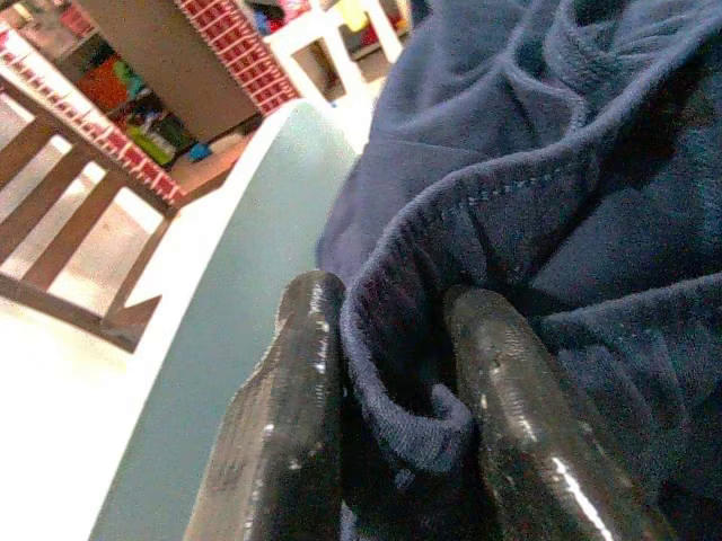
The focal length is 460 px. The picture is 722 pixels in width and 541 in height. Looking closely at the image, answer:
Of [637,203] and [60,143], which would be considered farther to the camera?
[60,143]

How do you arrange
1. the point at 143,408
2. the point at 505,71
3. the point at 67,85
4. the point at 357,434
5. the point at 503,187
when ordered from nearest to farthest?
1. the point at 357,434
2. the point at 503,187
3. the point at 505,71
4. the point at 143,408
5. the point at 67,85

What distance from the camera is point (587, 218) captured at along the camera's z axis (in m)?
0.099

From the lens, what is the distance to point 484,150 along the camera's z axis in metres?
0.119

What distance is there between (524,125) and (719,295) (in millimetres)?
60

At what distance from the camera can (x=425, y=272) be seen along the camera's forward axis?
0.296 ft

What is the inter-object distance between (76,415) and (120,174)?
0.516 metres

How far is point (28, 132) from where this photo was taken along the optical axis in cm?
90.0

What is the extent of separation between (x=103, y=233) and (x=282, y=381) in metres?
1.145

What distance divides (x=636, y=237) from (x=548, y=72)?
0.164ft

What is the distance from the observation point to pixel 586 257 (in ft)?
0.323

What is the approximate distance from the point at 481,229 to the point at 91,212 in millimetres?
1039

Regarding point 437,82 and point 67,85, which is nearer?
point 437,82

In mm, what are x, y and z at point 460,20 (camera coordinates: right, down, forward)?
(32, -81, 146)

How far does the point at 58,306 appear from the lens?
0.827 metres

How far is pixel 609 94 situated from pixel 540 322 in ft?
0.186

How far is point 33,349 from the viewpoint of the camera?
861mm

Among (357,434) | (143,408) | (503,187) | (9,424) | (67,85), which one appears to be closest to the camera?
(357,434)

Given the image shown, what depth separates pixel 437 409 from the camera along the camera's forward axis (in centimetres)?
7.2

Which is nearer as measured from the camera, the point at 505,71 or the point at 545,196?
the point at 545,196

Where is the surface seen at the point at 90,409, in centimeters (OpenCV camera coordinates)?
(-55.5, 28.6, 91.6)

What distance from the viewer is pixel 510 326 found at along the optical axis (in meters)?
0.073

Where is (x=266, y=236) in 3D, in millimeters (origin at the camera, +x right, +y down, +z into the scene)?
(-66, -23, 312)
